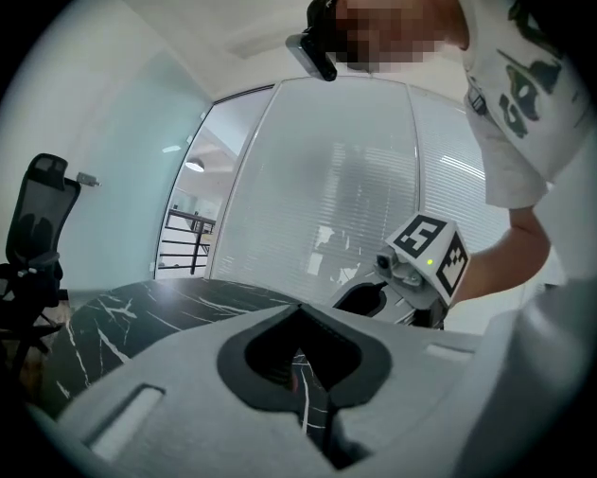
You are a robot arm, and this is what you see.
- So how far is the surface at (284,235) from the surface at (283,292)? Measure in centimetres. Format: JSON
- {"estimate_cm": 30.9}
- Please tell me the depth of the surface at (395,252) as seen from the camera. Measure in centimetres. Format: JSON
- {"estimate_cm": 15.7}
- Quick one: depth of the surface at (423,256)? Measure in centimetres. Format: JSON
- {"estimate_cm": 12.1}
- What is the direct line distance between the surface at (395,252) and the surface at (423,256)? Measure in centimetres. Format: JSON
- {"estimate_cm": 3.8}
- Tell me how far into the scene the surface at (315,284) sits, measured from the camera. Measure in centimetres. Format: JSON
- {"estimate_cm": 70.6}
- How far is the surface at (384,162) from where the picture was taken? Measure in centimetres. Format: JSON
- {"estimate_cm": 66.3}
- What distance separates the surface at (384,162) from the surface at (315,284)? Measure in centimetres. Format: JSON
- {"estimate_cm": 76.7}
- is the surface at (284,235) further away than 110 cm from cam
Format: JSON
- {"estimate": false}
